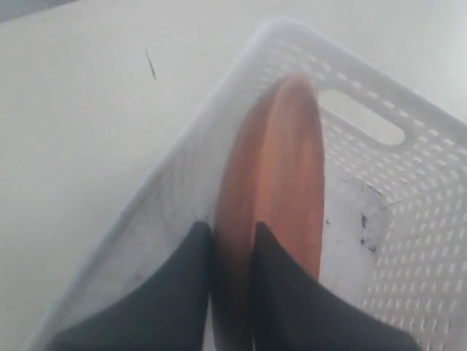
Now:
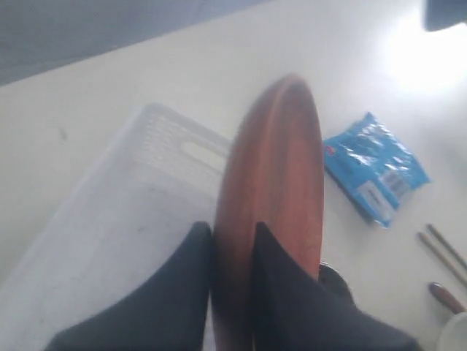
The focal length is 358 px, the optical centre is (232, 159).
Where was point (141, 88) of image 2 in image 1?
[254, 14]
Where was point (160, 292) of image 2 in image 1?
on the gripper
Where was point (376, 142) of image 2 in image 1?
out of view
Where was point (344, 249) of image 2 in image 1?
out of view
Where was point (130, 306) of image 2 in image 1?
on the gripper
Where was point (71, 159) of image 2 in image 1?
[160, 104]
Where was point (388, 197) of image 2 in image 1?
out of view
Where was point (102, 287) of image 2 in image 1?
hidden
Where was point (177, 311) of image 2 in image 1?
on the gripper
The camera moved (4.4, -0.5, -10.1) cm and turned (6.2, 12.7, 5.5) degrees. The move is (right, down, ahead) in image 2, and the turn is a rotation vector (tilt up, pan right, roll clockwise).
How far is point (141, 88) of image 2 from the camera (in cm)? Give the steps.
Same point in image 1: (254, 14)
Lens distortion: small
Corrected for the turn = (254, 14) rotated by (-6.2, -12.7, -5.5) degrees = (163, 58)
Disparity in y = 58 - 88 = -30 px
Pixels from centre = 58 - 159 = -101 px
Depth = (focal length * move down - pixels from centre * move ahead) / disparity = (358 * (-0.5) - (-101) * (-10.1)) / (-30) = (-179 - 1020.1) / (-30) = -1199.1 / (-30) = 40.0 cm
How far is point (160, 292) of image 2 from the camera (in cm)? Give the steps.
Same point in image 1: it moves with the camera, so can't triangulate
Estimated depth ~ 7.4 cm
